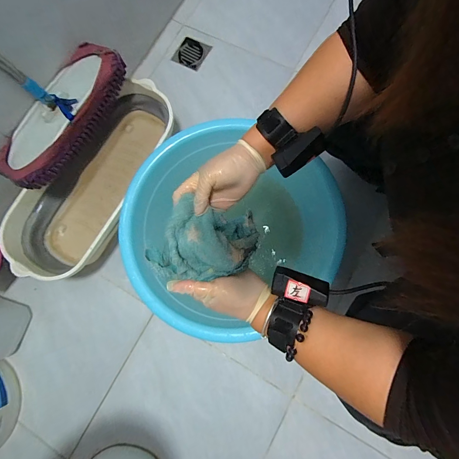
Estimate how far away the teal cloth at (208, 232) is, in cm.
38.6
